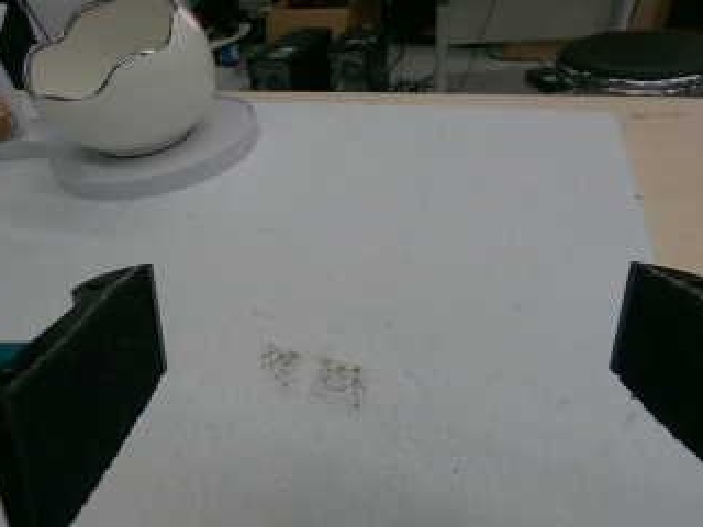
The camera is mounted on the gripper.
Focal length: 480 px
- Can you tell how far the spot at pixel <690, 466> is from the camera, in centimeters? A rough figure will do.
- 16 centimeters
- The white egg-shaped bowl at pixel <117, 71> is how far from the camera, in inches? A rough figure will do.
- 12 inches
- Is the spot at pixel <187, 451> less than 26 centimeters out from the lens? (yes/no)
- yes
